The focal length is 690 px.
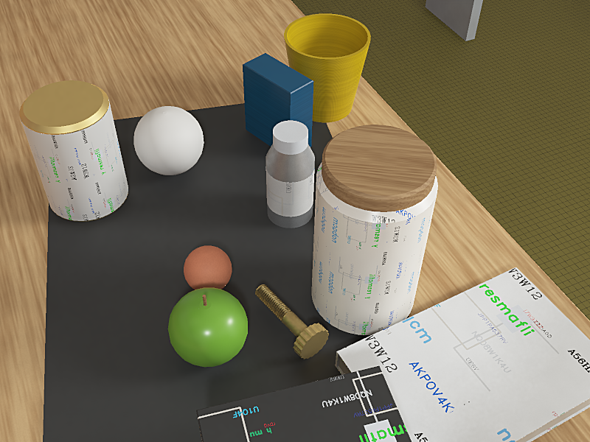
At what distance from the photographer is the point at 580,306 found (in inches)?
63.70

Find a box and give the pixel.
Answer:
(275, 96)

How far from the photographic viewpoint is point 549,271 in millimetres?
1693

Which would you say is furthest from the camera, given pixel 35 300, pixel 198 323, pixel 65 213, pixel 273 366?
pixel 65 213

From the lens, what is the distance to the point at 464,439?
18.55 inches

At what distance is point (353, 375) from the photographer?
442 millimetres

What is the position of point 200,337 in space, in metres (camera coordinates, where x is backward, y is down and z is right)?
(-0.496, 0.083, -0.068)

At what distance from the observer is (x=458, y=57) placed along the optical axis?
236.0cm

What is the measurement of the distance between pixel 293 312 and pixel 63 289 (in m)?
0.20

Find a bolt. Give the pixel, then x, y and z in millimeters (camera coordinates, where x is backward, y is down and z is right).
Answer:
(304, 334), at (-522, 86, 8)

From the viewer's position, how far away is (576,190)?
189.8cm

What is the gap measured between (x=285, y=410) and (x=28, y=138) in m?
0.33

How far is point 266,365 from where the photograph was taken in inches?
21.04

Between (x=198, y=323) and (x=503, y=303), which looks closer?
(x=198, y=323)

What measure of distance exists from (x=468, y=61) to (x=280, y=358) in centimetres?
200.6

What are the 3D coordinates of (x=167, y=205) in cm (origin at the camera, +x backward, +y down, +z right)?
(-65.6, -1.4, -12.0)

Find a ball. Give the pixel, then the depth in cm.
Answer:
(207,268), 55.6 cm

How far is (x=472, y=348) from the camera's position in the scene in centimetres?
52.2

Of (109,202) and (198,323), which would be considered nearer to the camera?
(198,323)

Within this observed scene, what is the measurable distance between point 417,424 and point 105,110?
0.35m

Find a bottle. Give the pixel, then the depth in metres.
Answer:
[290,175], 0.591 metres
